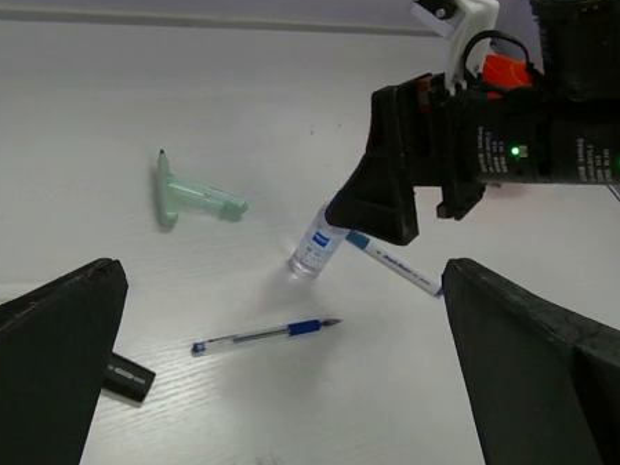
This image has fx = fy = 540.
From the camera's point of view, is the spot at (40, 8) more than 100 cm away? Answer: No
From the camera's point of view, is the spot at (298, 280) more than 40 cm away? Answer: Yes
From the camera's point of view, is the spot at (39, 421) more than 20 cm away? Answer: No
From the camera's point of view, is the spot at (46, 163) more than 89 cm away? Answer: No
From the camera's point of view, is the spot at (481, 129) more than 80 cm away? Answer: No
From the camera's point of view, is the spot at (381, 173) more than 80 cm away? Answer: No
